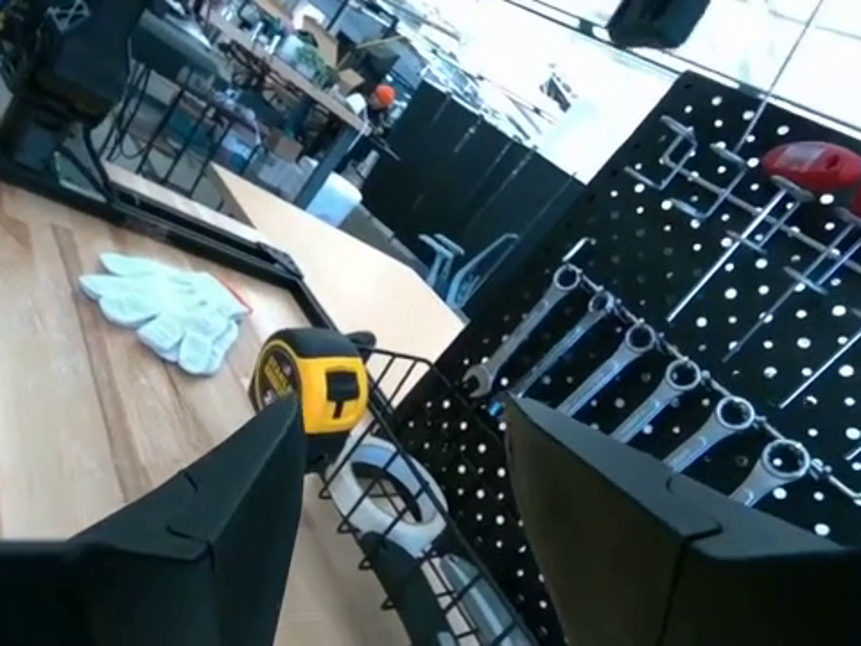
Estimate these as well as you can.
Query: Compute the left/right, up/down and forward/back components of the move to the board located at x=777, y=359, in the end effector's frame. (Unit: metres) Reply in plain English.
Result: In the end effector's own frame, reaching the board located at x=777, y=359 takes a move of 0.240 m to the right, 0.082 m down and 0.217 m forward.
